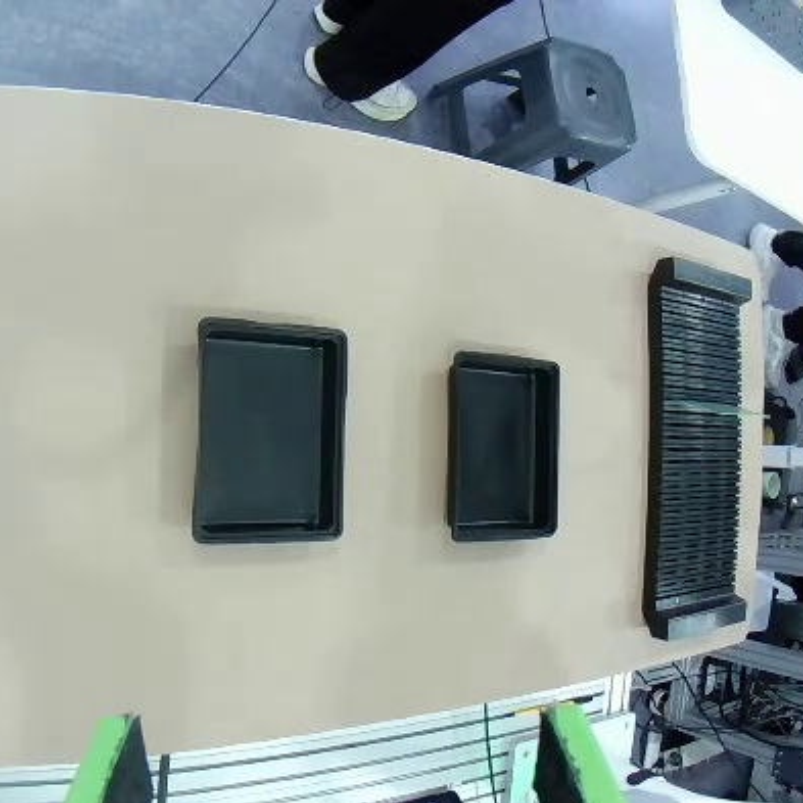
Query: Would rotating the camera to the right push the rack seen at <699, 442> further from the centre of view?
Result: No
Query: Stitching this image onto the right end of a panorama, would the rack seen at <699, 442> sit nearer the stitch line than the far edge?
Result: No
